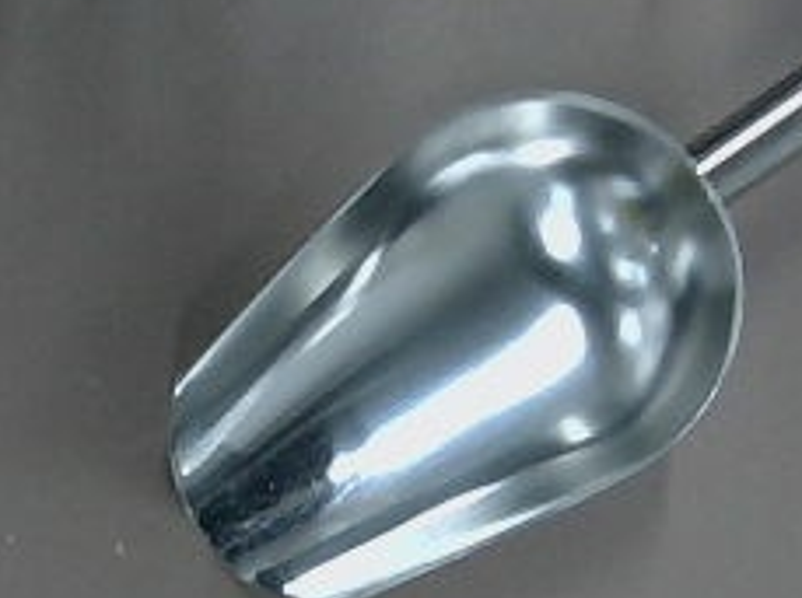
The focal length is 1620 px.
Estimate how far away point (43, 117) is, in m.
0.422
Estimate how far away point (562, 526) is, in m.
0.425
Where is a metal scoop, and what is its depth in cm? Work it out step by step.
Pixel: (499, 333)
Edge pixels: (489, 105), (716, 389)
Size in pixels = sqrt((716 - 489)^2 + (389 - 105)^2) = 364 px
Real size ≈ 8.9 cm
Distance = focal length * real size / size in pixels = 1620 * 8.9 / 364 = 39.6 cm
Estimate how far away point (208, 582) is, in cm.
41.1
